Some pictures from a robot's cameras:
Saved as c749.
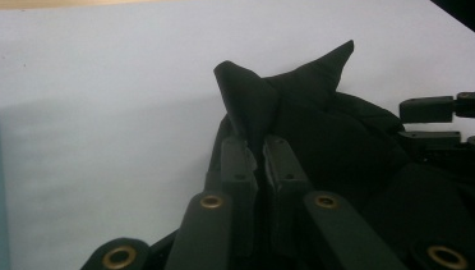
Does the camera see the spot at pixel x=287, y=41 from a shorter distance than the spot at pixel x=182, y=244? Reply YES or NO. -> NO
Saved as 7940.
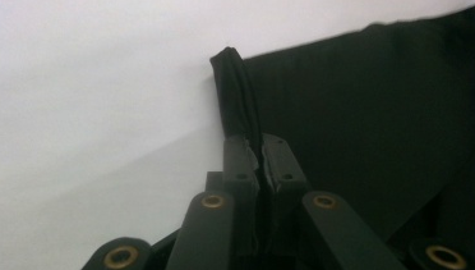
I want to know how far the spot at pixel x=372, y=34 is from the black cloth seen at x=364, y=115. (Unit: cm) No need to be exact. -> Roughly 7 centimeters.
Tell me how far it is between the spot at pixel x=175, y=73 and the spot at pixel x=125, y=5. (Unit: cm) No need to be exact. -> The distance is about 5 centimeters.
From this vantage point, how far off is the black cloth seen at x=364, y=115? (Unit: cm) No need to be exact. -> Estimated at 16 centimeters.
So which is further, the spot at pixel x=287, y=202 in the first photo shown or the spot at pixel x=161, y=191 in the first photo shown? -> Looks like the spot at pixel x=161, y=191 in the first photo shown.
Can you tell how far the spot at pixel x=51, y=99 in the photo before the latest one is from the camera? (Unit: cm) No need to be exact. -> The spot at pixel x=51, y=99 in the photo before the latest one sits about 21 centimeters away.
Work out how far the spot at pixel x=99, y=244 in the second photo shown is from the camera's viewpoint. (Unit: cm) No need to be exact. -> The spot at pixel x=99, y=244 in the second photo shown sits about 9 centimeters away.
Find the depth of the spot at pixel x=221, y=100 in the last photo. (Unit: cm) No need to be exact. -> 12 centimeters or so.
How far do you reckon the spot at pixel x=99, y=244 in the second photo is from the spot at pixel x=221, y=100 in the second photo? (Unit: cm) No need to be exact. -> Roughly 7 centimeters.
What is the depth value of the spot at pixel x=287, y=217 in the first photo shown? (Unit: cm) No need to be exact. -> Looks like 8 centimeters.
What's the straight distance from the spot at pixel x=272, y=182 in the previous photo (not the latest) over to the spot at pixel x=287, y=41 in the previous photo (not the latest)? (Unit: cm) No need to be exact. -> It comes to 27 centimeters.
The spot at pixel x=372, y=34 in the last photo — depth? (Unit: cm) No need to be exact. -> Roughly 19 centimeters from the viewpoint.
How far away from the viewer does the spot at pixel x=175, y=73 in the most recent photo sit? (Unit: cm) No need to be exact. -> It's about 14 centimeters away.
